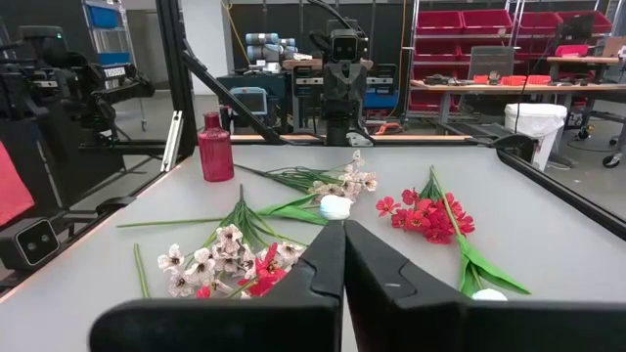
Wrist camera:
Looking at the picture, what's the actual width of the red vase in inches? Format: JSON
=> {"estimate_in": 2.2}
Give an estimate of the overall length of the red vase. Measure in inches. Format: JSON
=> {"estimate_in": 5.1}
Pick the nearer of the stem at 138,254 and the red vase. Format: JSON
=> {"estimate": "stem"}
